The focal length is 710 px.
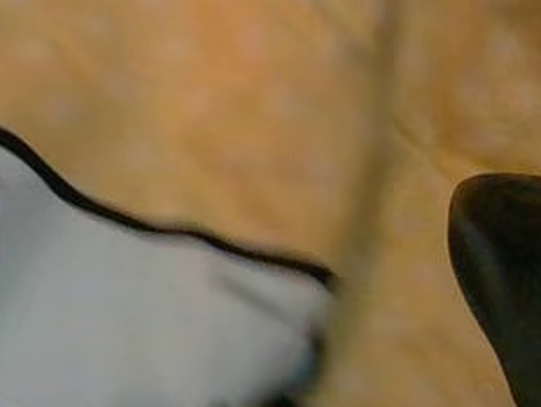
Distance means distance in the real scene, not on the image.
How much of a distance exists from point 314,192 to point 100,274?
76 millimetres

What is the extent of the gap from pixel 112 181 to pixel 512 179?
0.14 m

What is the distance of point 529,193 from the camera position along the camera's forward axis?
0.10 m

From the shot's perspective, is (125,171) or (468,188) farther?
(125,171)

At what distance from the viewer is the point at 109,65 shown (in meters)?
0.22

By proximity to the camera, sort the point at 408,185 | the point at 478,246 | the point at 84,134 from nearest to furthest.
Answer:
the point at 478,246 < the point at 84,134 < the point at 408,185

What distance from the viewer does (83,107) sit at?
0.21 metres

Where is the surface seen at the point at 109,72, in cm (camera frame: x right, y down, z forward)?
(-5.1, -4.1, 21.9)

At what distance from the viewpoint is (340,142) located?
0.24m

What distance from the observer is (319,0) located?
236 mm

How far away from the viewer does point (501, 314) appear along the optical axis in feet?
0.32

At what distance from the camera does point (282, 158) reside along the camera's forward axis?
0.24 metres

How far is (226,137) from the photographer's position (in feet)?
0.76

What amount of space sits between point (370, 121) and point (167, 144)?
0.07m

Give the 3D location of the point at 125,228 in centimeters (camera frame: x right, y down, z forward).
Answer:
(-4.7, 0.8, 22.6)

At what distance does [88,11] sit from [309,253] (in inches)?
4.38

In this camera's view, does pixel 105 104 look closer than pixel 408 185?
Yes

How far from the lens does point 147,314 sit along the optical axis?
23.0 cm

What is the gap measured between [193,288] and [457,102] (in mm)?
116

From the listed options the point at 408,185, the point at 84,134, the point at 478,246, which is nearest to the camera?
the point at 478,246

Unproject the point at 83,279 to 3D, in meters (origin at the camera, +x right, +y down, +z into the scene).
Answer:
(-0.059, 0.024, 0.222)

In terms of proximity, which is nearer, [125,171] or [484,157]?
[125,171]

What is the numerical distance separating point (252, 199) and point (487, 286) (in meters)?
0.14
